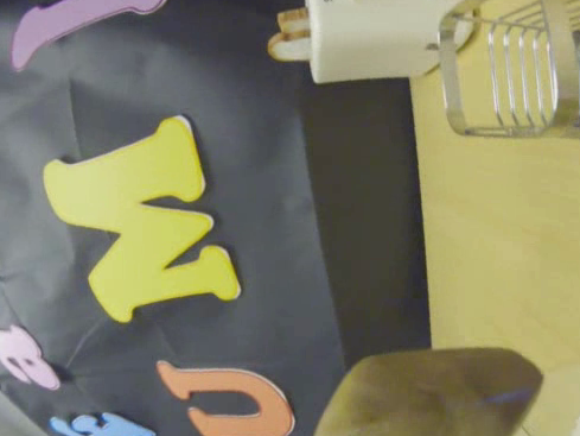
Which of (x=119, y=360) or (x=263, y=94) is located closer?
(x=263, y=94)

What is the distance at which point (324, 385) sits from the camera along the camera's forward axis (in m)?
0.779

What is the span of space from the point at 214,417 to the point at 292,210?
0.622 m

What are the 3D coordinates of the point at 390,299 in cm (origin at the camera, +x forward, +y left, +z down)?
(70.2, -18.9, 17.1)

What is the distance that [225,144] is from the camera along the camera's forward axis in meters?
0.589

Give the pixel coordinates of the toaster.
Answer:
[370, 20]

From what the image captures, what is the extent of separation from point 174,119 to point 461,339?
0.605 meters

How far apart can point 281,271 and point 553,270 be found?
1.503ft

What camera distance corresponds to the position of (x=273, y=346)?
0.743m

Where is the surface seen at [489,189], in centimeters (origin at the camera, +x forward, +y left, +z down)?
(41.0, -22.2, -4.8)

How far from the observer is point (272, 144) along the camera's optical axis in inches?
23.22

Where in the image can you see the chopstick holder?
(579, 64)

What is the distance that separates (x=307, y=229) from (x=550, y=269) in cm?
40.1

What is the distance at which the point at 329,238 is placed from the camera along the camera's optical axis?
64.9 centimetres

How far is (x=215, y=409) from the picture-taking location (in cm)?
82.7

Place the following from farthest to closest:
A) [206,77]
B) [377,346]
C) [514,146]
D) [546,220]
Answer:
1. [377,346]
2. [206,77]
3. [514,146]
4. [546,220]

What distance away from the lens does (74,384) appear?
0.830 m

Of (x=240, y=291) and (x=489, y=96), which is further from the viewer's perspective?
(x=240, y=291)

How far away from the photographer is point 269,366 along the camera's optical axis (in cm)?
76.3
